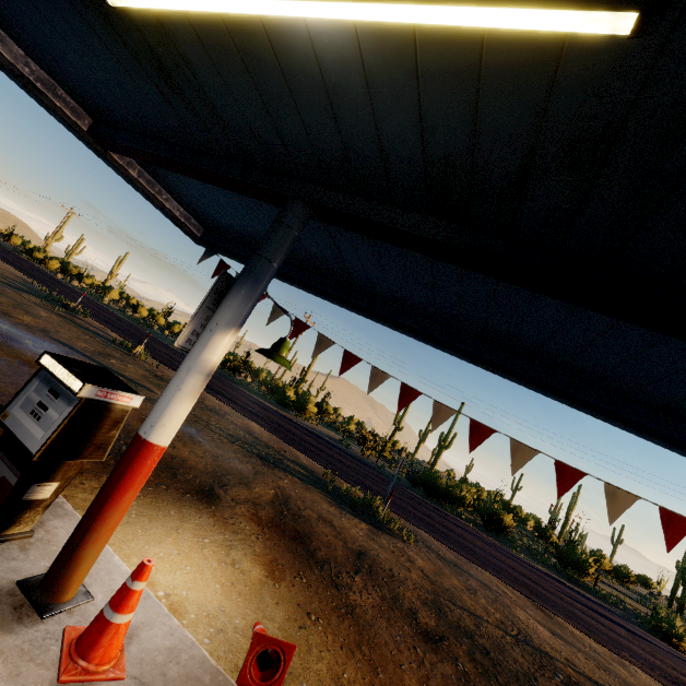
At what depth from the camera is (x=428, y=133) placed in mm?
2139

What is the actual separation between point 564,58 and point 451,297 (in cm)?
269

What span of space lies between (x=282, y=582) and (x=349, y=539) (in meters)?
3.01

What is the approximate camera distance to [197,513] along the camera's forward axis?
5.43 m

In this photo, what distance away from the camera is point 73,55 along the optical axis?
345 cm

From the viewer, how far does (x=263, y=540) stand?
570cm

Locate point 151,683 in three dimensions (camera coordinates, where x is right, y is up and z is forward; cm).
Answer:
(-140, -248, 257)

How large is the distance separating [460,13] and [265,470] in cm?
946

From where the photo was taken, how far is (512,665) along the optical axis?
592cm

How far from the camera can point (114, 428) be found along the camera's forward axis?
3342mm

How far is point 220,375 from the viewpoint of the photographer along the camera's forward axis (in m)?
27.4

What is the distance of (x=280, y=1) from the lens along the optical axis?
1.65 m

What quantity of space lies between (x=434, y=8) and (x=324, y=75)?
98 centimetres

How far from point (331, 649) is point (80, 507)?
348 centimetres

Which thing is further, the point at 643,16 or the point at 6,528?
the point at 6,528

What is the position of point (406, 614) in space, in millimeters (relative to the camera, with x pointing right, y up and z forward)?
(1067, -4533, 5860)

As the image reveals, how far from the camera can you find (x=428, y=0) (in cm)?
140

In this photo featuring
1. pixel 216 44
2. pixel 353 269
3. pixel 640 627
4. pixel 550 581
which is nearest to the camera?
pixel 216 44

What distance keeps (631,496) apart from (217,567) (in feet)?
16.1

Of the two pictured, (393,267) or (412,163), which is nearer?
(412,163)

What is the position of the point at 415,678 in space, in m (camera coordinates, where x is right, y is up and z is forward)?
(0.93, -4.28, 4.48)

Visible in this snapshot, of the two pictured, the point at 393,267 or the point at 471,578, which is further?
the point at 471,578

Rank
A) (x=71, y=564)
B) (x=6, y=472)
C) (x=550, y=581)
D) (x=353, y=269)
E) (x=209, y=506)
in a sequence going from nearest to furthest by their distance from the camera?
1. (x=71, y=564)
2. (x=6, y=472)
3. (x=353, y=269)
4. (x=209, y=506)
5. (x=550, y=581)
